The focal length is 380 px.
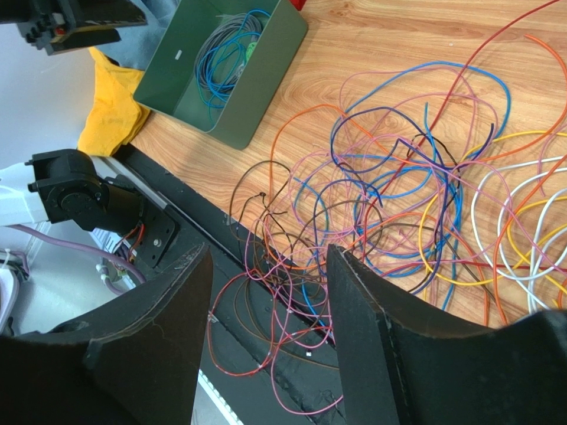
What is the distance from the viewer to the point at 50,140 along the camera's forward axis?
70.5 centimetres

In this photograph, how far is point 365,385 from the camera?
0.088 metres

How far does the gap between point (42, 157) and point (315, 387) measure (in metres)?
0.405

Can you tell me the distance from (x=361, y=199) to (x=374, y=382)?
0.290m

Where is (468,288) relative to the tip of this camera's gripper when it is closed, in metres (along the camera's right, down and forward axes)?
(0.145, 0.041, 0.141)

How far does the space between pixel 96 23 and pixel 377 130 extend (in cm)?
28.3

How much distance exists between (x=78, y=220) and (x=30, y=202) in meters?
0.057

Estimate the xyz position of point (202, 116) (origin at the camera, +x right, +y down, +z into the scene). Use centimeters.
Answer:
(-11.7, -13.8, 54.3)

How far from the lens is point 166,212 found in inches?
20.63

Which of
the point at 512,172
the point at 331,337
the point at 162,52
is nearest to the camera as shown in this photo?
the point at 512,172

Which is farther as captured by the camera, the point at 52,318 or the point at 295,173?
the point at 52,318

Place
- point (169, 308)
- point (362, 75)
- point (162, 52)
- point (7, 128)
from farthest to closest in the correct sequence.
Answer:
point (7, 128) > point (162, 52) > point (362, 75) > point (169, 308)

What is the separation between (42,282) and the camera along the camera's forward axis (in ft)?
2.269

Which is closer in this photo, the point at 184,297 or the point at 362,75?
the point at 184,297

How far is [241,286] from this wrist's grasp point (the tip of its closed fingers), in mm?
278

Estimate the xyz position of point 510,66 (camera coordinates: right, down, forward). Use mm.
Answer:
(186, -120, 317)

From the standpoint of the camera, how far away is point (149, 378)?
7.5cm

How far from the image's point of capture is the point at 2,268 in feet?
2.405

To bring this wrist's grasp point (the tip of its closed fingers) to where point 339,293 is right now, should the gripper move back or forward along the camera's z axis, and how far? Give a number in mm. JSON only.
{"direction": "back", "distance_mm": 32}

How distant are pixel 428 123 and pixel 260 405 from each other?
0.994 ft

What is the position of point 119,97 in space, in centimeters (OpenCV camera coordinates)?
(-28.0, -19.6, 63.5)

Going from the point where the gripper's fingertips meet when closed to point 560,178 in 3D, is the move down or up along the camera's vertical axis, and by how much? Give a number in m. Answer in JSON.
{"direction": "up", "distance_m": 0.041}

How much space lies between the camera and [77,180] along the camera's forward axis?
1.425ft

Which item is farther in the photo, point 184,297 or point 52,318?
point 52,318

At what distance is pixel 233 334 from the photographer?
403 millimetres

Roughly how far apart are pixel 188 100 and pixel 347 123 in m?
0.288

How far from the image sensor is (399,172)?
0.346m
